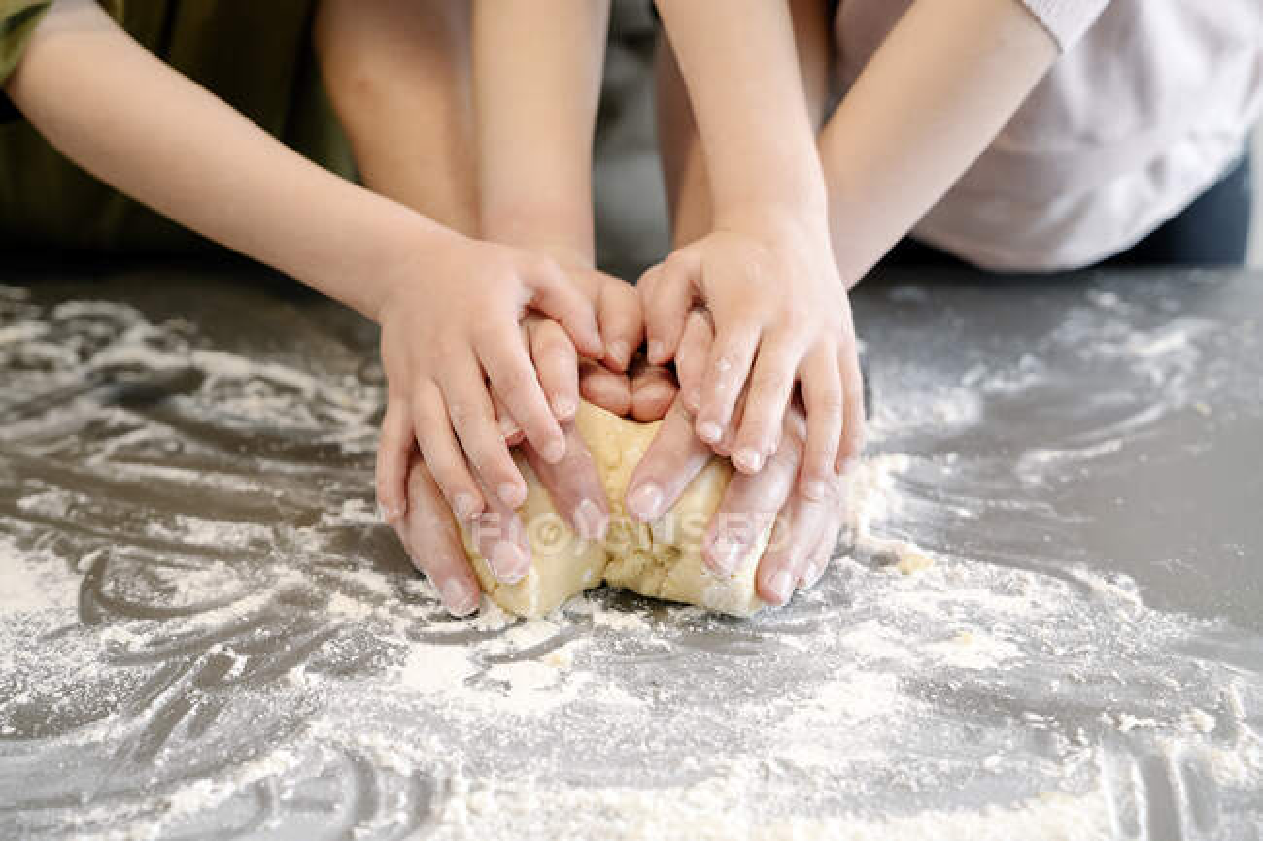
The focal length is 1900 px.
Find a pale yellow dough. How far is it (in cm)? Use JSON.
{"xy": [628, 538], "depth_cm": 86.1}
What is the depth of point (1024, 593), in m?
0.883
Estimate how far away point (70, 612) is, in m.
0.863
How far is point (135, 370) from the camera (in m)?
1.111
